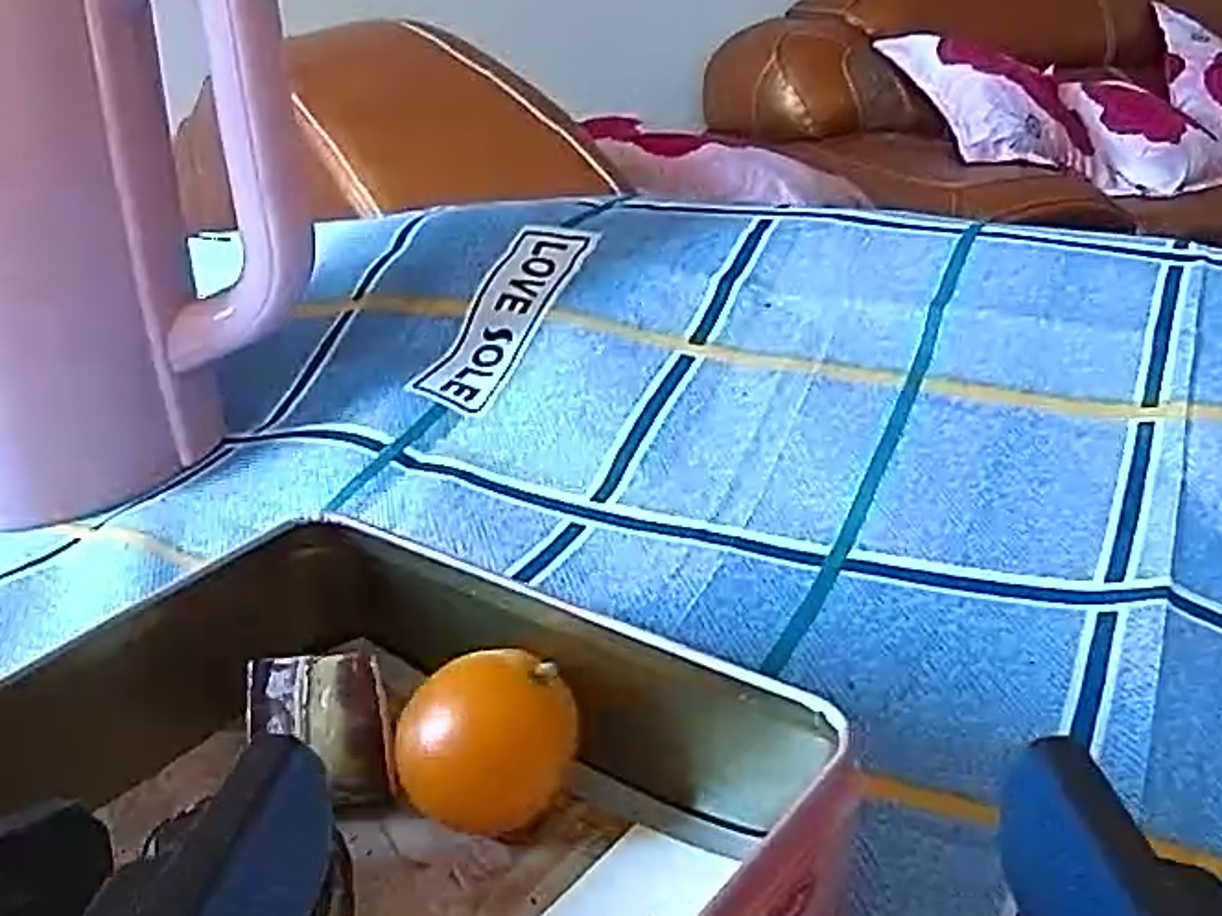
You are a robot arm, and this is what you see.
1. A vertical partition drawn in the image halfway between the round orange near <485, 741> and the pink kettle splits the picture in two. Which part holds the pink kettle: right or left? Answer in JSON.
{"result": "left"}
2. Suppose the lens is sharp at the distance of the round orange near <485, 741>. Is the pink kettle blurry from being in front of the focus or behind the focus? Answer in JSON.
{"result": "behind the focus"}
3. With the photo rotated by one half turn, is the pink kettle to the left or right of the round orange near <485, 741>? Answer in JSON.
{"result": "right"}
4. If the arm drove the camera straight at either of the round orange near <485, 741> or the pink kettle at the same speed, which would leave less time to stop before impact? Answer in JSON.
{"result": "the round orange"}
